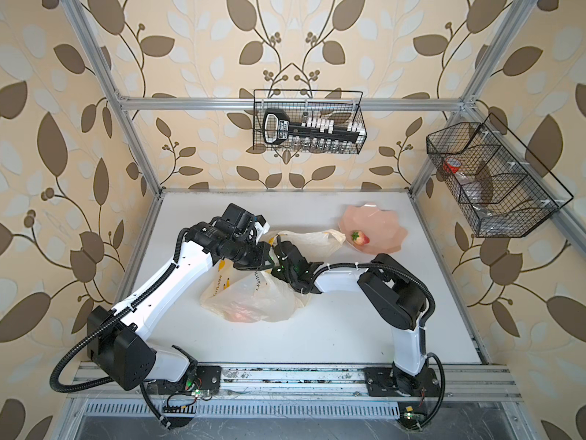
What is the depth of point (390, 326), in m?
0.542
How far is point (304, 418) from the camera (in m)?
0.703
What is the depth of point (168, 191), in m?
1.250
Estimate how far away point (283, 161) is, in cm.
114.1
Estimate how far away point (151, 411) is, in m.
0.709
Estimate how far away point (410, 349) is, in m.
0.582
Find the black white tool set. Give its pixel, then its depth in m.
(300, 134), 0.854 m
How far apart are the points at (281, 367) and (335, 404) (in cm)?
16.7
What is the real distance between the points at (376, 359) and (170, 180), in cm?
106.0
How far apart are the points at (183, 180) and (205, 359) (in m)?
0.747
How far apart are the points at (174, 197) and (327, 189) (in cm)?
70.3
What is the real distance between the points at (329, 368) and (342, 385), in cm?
5.4
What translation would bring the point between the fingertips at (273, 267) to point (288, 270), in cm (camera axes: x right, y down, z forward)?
4.0, 0.8, 0.1
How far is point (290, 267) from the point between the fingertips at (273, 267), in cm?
4.8
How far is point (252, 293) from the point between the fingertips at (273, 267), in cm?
9.4
